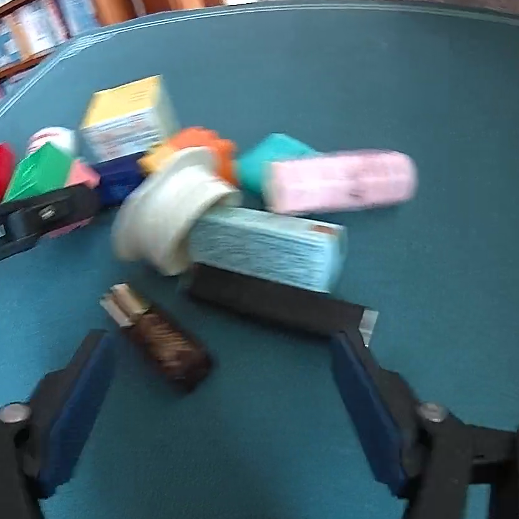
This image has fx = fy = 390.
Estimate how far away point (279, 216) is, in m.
0.166
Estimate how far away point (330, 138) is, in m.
0.228
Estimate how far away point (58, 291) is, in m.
0.203
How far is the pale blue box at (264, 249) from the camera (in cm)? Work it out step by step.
Physical size ≈ 2.8 cm
Endpoints: (259, 279), (272, 214)
Apparent size = √((272 - 259)² + (279 - 214)²) = 66 px
Distance = focal length · physical size / apparent size = 390 · 2.8 / 66 = 16.5 cm
